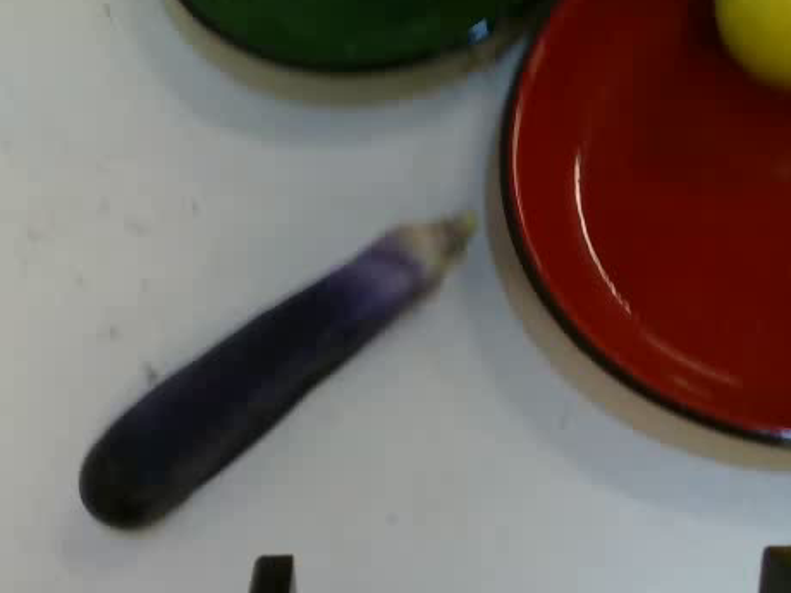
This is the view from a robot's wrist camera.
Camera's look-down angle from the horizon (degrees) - 69 deg
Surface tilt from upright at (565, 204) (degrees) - 52 deg
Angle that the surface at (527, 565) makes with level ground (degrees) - 0 deg
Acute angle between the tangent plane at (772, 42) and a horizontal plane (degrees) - 72 deg
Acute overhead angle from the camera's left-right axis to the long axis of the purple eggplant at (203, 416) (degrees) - 39 deg
